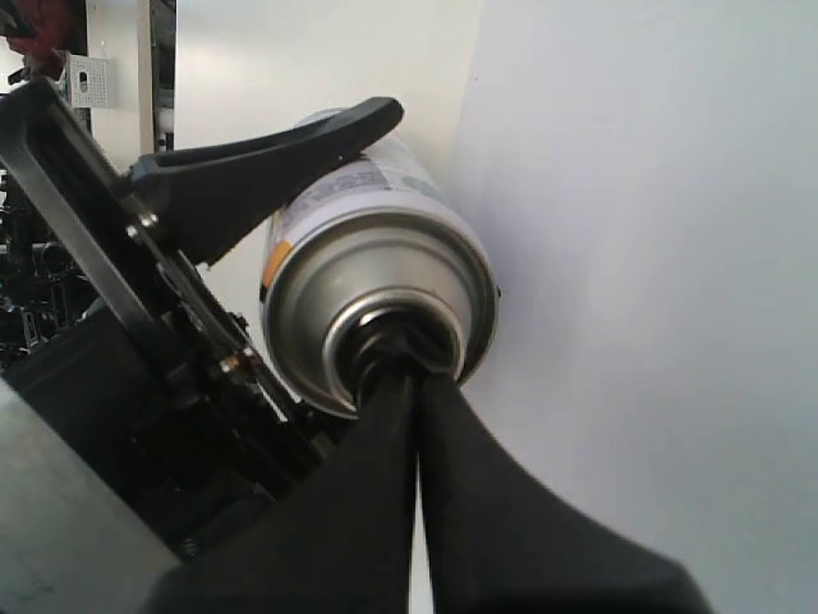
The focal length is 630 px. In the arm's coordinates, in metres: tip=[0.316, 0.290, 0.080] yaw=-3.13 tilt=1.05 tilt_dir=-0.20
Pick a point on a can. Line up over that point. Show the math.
Can: at (370, 274)
Where the gripper would land: (726, 379)
Gap right in the picture ≈ -0.039 m
Gap up in the picture ≈ 0.027 m
Picture right, in the arm's axes = (cos(yaw), sin(yaw)) = (cos(-3.13), sin(-3.13)) = (-1.000, -0.012)
Picture up, in the arm's axes = (-sin(yaw), cos(yaw)) = (0.012, -1.000)
Move = gap right × picture right + gap up × picture up = -0.039 × (-1.000, -0.012) + 0.027 × (0.012, -1.000) = (0.039, -0.027) m
New position = tip + move = (0.316, 0.290) + (0.039, -0.027) = (0.355, 0.263) m
Distance to move = √(0.039² + (-0.027)²) = 0.047 m
Already lined up (within 0.02 m)? 0.047 ≥ 0.02, so no
